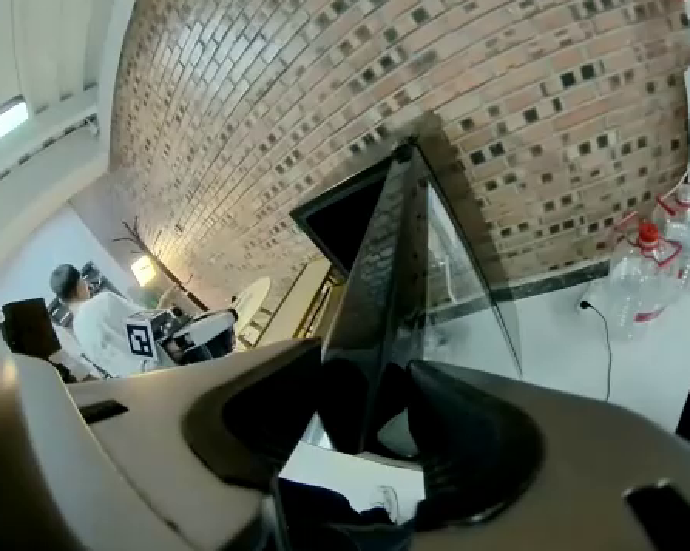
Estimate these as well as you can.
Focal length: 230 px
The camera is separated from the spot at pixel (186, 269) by 9 feet.
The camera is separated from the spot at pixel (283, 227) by 4 feet.
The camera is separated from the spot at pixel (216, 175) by 4 feet.
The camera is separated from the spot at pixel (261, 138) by 3 feet.
